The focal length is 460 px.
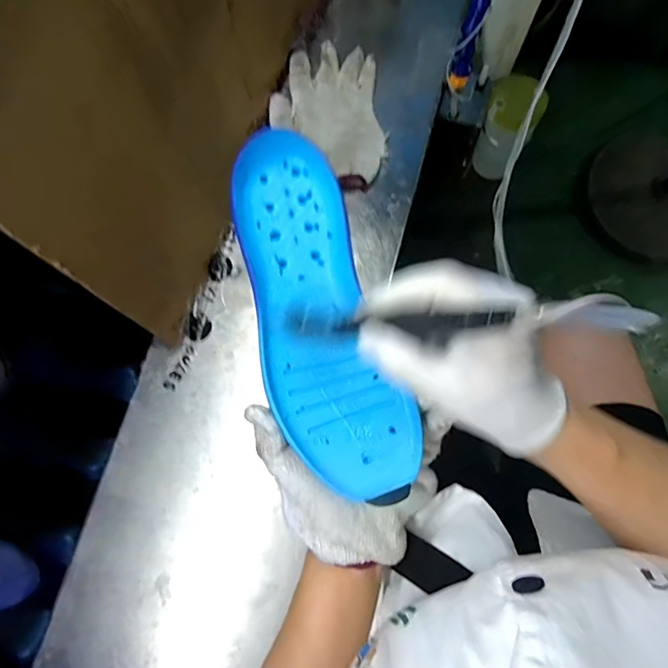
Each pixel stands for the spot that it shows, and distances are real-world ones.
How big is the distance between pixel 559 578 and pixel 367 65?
595mm

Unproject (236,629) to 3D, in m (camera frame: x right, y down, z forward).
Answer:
(-0.099, 0.304, 0.447)

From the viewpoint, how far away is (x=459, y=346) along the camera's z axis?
0.817 ft

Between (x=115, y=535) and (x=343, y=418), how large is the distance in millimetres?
328

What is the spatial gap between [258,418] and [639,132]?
1408 millimetres

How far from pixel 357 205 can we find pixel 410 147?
107 millimetres

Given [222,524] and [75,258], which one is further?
[222,524]

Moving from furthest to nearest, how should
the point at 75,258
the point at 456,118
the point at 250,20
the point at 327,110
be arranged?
the point at 456,118 → the point at 327,110 → the point at 250,20 → the point at 75,258

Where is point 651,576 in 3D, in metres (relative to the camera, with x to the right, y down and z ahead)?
(0.175, 0.134, 0.239)

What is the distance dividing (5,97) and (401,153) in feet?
1.411

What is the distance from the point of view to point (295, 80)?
0.594 m

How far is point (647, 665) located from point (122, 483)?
47.5 centimetres

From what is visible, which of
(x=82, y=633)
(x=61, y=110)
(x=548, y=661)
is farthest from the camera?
(x=82, y=633)

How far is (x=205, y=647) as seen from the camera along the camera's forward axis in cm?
44.3

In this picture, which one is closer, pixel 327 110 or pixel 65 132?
pixel 65 132

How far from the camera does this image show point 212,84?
18.17 inches

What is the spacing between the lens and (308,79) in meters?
0.594

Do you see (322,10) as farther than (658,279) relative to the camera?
No

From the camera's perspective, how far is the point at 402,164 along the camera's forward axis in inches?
22.94

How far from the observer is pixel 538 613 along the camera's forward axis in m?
0.213

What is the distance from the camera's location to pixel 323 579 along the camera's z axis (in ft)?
1.120

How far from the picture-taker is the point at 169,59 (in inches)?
15.02

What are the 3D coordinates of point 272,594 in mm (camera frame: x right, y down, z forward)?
(-63, 270, 452)
